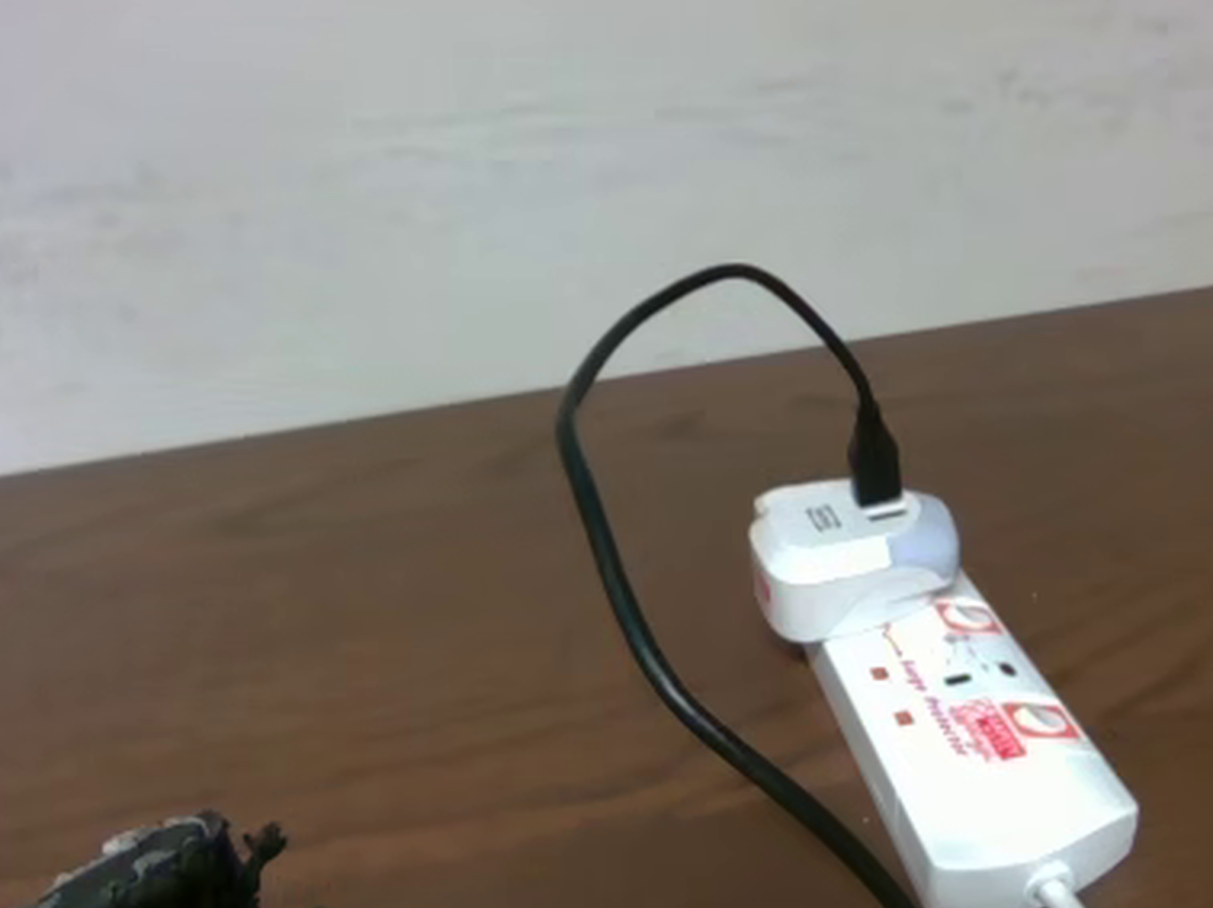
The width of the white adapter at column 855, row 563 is 0.068 metres.
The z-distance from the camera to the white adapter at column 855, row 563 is 0.341 metres.
